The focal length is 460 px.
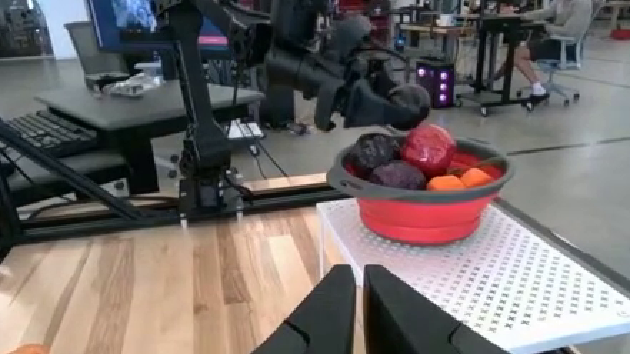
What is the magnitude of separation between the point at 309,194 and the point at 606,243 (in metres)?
2.097

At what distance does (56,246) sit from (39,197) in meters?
0.185

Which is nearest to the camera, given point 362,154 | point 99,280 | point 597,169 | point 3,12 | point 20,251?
point 362,154

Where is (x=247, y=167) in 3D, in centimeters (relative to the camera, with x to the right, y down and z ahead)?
(-53.5, -7.0, 369.9)

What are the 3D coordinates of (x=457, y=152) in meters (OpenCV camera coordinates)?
(0.180, -0.031, 0.585)

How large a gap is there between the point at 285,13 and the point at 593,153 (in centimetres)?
376.4

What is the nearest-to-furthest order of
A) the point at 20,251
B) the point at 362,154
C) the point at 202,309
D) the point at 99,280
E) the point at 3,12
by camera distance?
the point at 362,154 < the point at 202,309 < the point at 99,280 < the point at 20,251 < the point at 3,12

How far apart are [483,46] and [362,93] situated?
4.717 meters

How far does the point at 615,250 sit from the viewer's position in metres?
2.296

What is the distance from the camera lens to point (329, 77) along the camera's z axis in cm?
57.2

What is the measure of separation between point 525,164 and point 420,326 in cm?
372.7

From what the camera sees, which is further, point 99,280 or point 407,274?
point 99,280

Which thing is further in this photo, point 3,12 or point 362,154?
point 3,12

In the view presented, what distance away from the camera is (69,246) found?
82.8 centimetres

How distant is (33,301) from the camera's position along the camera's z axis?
671 mm

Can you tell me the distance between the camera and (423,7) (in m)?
5.542

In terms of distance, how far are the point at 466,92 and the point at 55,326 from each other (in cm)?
523.0

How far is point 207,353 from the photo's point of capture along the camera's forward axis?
22.01 inches

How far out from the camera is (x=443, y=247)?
1.653 ft

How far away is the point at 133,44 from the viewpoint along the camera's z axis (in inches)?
52.78

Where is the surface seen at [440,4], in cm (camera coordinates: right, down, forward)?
(148.4, -202.5, 554.7)

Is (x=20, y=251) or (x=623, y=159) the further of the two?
(x=623, y=159)

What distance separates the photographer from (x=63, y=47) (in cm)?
511.7
